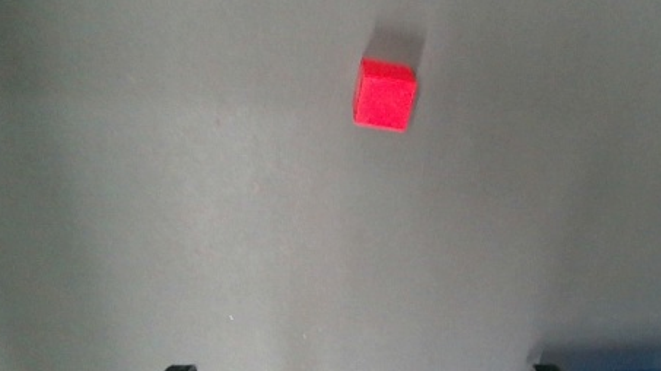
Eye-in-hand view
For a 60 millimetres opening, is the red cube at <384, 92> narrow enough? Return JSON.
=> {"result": true}
